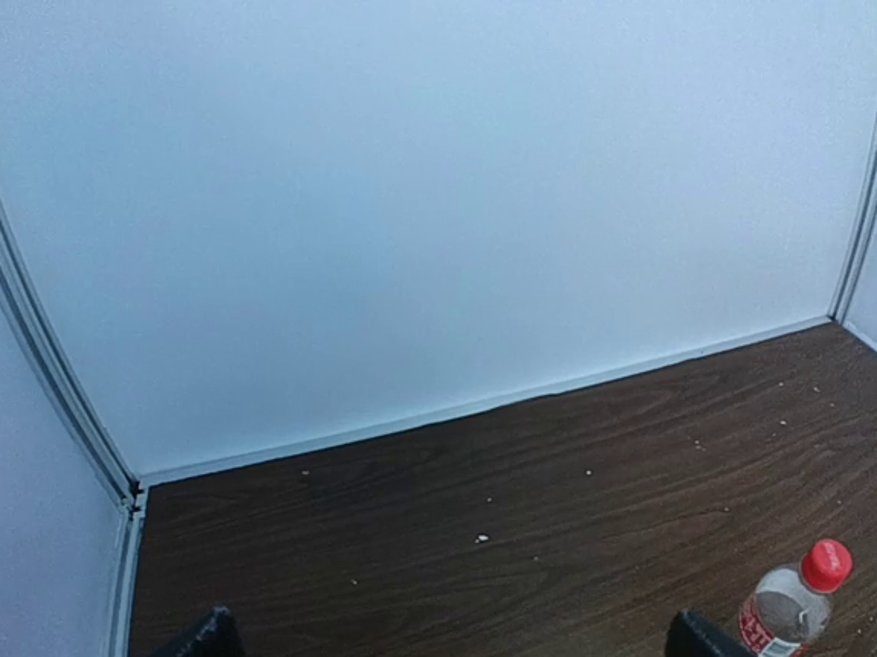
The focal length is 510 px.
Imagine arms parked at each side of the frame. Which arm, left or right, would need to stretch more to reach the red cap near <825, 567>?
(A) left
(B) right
(A)
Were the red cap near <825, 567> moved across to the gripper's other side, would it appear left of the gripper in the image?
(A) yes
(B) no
(A)
